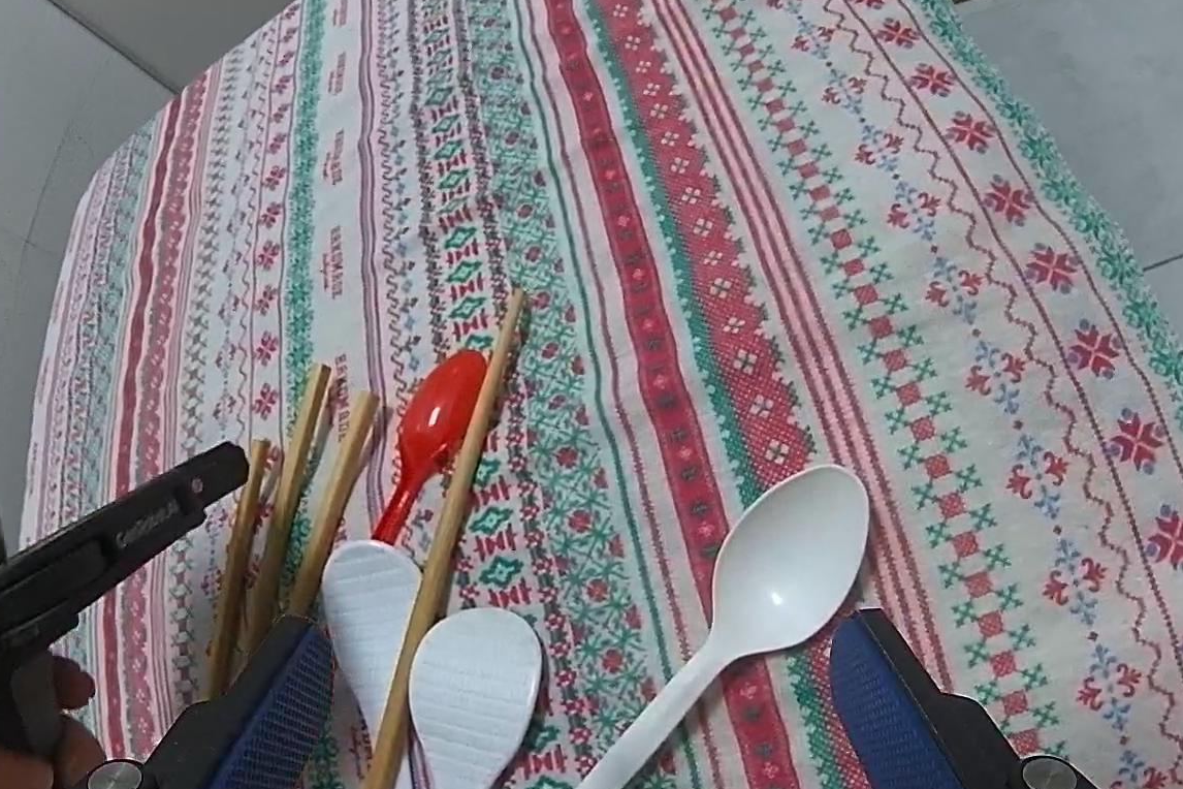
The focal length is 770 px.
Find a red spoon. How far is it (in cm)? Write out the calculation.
Pixel: (436, 419)
Edges: (376, 540), (471, 349)
Apparent size = √((471 − 376)² + (540 − 349)²) = 213 px
Physical size ≈ 7.5 cm
Depth = focal length × physical size ÷ apparent size = 770 × 7.5 ÷ 213 = 27.1 cm
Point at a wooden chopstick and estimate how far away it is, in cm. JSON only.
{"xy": [436, 578], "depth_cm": 24.1}
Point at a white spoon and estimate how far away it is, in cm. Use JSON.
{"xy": [786, 569], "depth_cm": 18.7}
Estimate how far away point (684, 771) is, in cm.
19.2
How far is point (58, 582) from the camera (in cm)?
15.3
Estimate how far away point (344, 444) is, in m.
0.276
